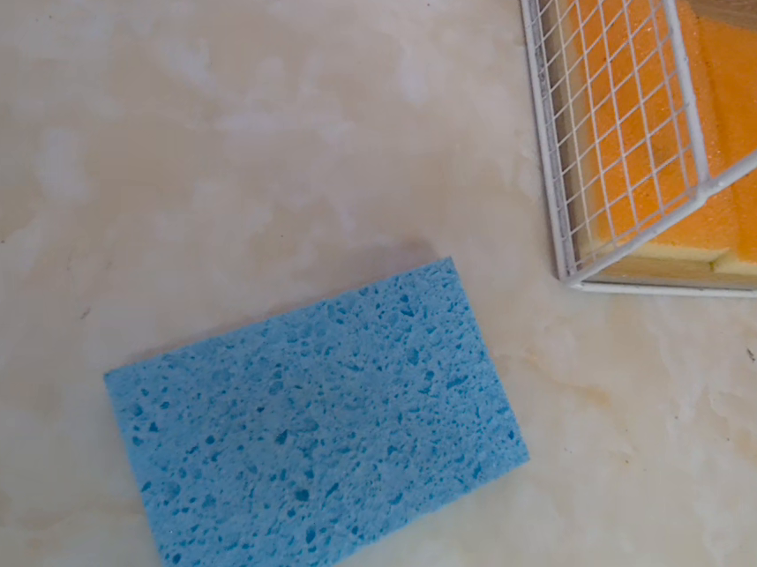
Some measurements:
1. Tell me the distance from the viewpoint to the blue sponge located at (328,421). (in inches) Return JSON.
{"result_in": 8}
2. wondering how long the blue sponge located at (328,421) is
(in inches) Return JSON.
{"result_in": 5}
